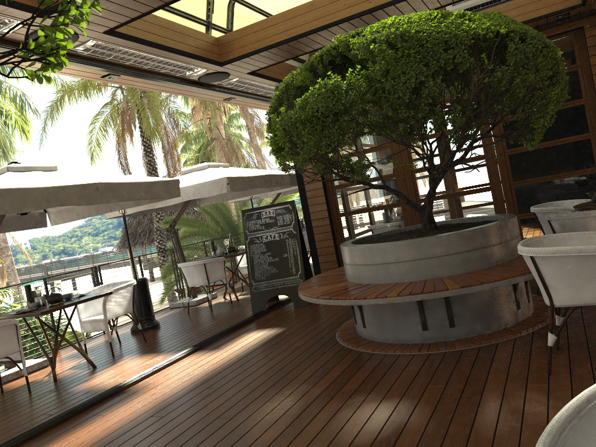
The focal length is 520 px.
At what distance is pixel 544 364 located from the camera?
3273mm

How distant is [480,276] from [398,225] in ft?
13.5

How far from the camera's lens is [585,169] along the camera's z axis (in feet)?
22.0

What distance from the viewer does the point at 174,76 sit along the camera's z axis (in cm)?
577

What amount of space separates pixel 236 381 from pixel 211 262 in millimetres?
3738

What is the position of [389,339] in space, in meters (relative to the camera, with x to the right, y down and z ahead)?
(0.76, 1.05, 4.31)

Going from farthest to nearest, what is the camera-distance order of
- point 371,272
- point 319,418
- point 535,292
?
1. point 535,292
2. point 371,272
3. point 319,418

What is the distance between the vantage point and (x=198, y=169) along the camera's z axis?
325 inches

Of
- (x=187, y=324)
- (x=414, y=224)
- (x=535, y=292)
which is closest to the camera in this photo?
(x=535, y=292)

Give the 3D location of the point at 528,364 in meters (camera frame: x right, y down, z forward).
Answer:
(1.49, 0.97, 3.33)

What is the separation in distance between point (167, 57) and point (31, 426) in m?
3.47

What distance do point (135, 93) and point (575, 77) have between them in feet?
34.9

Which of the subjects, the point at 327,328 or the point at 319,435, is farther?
the point at 327,328

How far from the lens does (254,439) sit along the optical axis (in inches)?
117

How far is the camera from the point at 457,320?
160 inches

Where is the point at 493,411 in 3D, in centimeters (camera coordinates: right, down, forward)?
(105, 106, 276)

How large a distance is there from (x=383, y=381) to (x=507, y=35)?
8.39 ft

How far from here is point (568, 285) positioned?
297cm

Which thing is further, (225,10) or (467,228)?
(225,10)

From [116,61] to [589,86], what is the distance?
18.6ft

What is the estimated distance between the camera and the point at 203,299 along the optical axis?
28.5 feet

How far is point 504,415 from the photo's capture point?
2698mm

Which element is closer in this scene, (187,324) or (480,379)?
(480,379)
